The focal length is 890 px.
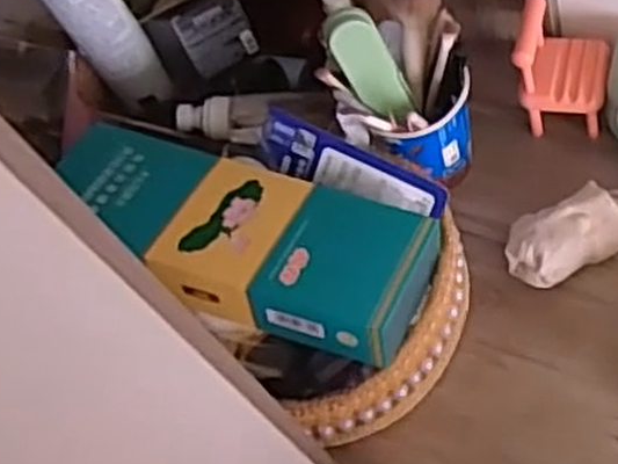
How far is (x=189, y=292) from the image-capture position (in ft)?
2.137

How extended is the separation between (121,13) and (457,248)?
0.336m

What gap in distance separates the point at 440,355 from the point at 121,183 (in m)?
0.251

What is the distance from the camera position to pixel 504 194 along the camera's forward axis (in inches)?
29.87

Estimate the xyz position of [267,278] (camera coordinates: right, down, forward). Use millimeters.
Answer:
(-22, 29, 618)

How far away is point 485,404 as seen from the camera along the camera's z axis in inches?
26.17

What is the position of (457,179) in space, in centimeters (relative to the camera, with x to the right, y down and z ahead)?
(12.6, -4.3, 76.1)

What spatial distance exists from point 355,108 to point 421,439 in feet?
0.806

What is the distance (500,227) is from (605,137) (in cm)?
13.1

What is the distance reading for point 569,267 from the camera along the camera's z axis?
0.675 m

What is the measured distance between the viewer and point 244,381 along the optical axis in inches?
20.57

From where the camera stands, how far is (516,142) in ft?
2.527

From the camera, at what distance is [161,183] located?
680mm

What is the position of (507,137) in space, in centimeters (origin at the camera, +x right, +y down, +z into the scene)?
(17.2, -8.1, 77.2)

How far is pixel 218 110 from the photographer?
2.461ft

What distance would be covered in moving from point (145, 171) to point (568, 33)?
0.368m

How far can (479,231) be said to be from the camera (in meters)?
0.745
